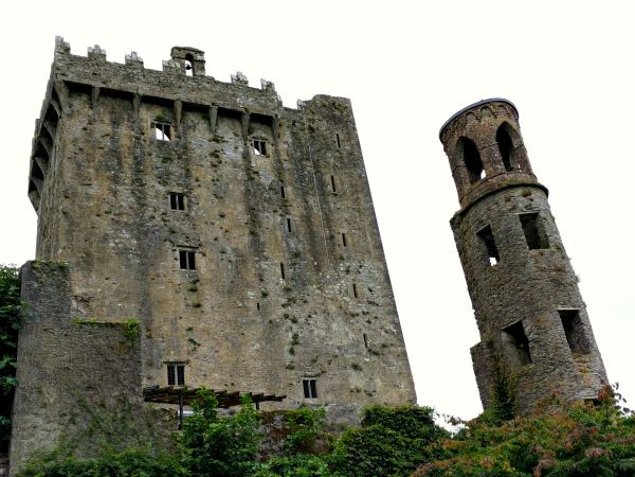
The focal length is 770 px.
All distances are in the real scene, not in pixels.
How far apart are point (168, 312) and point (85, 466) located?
11646mm

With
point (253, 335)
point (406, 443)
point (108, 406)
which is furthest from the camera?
point (253, 335)

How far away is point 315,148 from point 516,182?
10188mm

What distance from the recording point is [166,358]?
2664cm

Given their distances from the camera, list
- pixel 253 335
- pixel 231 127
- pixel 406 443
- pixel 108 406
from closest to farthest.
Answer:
pixel 108 406 → pixel 406 443 → pixel 253 335 → pixel 231 127

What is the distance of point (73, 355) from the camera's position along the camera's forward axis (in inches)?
698

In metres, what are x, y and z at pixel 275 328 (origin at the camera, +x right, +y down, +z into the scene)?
(-1.58, 3.38, 29.16)

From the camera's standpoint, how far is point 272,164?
33.8 m

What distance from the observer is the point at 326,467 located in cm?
1938

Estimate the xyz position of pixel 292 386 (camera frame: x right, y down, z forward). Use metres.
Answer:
(-0.91, 5.38, 28.09)

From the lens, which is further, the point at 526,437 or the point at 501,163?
the point at 501,163

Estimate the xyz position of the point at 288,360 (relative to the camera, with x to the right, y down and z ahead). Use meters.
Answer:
(-1.08, 4.53, 28.58)

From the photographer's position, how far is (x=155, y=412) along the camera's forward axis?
60.4ft

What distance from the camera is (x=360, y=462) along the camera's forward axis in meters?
21.8

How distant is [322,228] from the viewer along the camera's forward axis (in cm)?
3288

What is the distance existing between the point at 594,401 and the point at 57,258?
18.8m

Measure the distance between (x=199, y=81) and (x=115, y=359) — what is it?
18.9m

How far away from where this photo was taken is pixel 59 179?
29547 mm

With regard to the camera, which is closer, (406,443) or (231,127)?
(406,443)

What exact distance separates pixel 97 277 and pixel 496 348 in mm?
14304

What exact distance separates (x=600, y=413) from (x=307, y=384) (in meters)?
12.4

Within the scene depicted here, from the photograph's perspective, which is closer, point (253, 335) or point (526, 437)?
point (526, 437)

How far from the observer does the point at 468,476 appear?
18.7 meters
